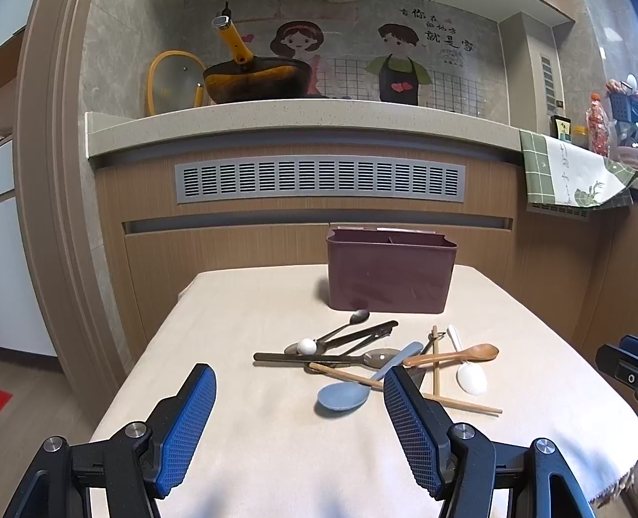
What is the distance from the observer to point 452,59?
3.273 feet

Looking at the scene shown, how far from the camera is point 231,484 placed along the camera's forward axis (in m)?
0.17

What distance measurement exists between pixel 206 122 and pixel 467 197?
0.55m

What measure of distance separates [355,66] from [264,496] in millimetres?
1250

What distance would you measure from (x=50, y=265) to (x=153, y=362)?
0.39m

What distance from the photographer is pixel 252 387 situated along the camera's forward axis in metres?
0.28

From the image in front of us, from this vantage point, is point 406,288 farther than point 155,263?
No

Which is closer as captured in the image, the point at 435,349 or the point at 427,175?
the point at 435,349

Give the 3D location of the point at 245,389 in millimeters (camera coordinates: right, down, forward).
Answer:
(-73, 130, 281)

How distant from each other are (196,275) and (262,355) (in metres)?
0.36

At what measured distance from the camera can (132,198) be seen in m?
0.55

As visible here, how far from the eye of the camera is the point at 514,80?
3.192 ft

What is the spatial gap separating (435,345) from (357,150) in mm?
385

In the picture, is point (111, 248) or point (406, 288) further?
point (111, 248)

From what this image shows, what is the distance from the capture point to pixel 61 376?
2.829ft

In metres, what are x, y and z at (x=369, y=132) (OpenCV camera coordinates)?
(0.100, -0.246, 0.554)

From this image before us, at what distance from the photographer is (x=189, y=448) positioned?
7.7cm

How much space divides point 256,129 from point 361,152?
0.20 m

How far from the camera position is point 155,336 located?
0.37 meters

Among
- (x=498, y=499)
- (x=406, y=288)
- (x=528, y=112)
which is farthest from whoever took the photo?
(x=528, y=112)

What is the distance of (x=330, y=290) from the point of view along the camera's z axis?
1.457ft

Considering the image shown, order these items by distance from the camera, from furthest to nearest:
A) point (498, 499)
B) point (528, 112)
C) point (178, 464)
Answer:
point (528, 112), point (498, 499), point (178, 464)

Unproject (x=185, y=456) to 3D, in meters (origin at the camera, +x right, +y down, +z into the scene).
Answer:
(-0.040, 0.059, 0.072)
